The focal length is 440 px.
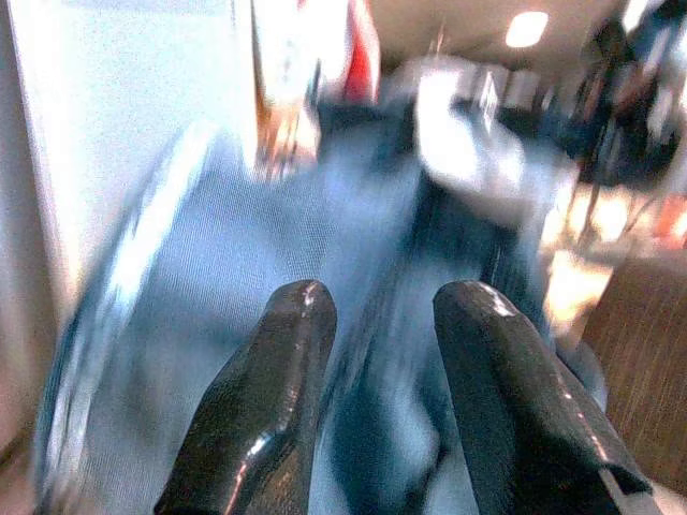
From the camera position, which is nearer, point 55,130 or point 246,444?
point 246,444

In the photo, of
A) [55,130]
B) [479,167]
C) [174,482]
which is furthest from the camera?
[55,130]

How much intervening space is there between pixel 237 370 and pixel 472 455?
45 mm

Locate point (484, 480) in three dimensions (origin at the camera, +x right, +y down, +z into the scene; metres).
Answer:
(0.023, 0.037, 0.073)

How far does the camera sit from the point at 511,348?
0.225ft

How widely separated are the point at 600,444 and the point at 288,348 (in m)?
0.046

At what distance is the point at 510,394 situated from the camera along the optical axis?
2.51 inches

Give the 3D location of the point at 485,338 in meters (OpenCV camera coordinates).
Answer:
(0.024, 0.013, 0.073)

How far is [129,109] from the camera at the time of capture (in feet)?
1.055

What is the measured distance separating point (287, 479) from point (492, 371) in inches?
1.38

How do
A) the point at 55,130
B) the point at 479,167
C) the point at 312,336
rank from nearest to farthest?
the point at 312,336, the point at 479,167, the point at 55,130

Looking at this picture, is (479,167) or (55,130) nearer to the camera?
(479,167)

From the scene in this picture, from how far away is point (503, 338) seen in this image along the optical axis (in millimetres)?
71

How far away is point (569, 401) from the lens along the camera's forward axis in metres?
0.060

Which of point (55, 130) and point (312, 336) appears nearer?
point (312, 336)

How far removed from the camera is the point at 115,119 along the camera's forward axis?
0.320 meters

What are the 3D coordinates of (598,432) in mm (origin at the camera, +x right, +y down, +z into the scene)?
(34, 23, 57)

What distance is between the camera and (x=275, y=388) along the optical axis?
63mm

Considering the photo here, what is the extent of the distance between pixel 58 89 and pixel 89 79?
2.2 centimetres

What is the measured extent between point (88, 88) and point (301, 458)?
34.6 centimetres

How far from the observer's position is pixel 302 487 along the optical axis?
6.4 cm

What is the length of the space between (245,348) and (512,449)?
44 millimetres

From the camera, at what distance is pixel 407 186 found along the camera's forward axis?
0.208 meters
